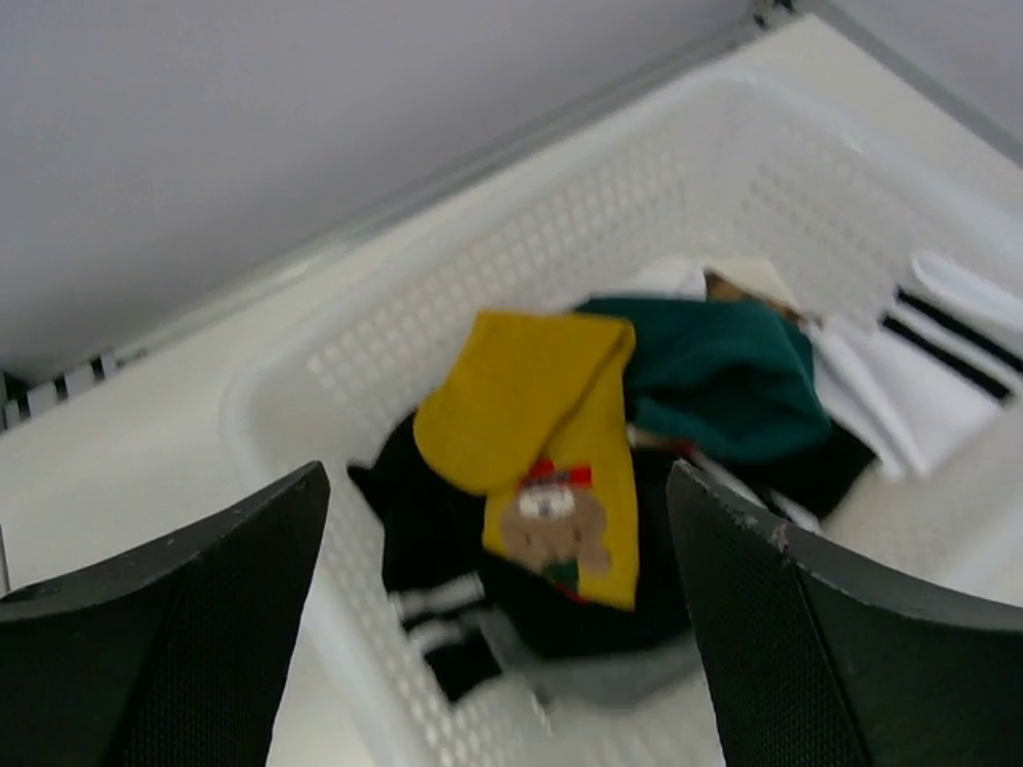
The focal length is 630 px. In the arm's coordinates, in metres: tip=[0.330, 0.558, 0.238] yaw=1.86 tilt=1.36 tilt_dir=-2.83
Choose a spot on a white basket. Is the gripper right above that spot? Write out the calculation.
White basket: at (726, 163)
Where the gripper would land: (541, 597)
Error right in the image ≈ 0.120 m
Error up in the image ≈ 0.241 m
Image right, in the arm's axes = (cos(yaw), sin(yaw)) = (cos(1.86), sin(1.86)) = (-0.285, 0.958)
Image up, in the arm's axes = (-sin(yaw), cos(yaw)) = (-0.958, -0.285)
Move = error right × image right + error up × image up = 0.120 × (-0.285, 0.958) + 0.241 × (-0.958, -0.285) = (-0.265, 0.046) m
New position = tip + move = (0.330, 0.558) + (-0.265, 0.046) = (0.065, 0.604) m
Distance to move = √((-0.265)² + 0.046²) = 0.269 m
Lined up (within 0.02 m)? 0.269 ≥ 0.02, so no
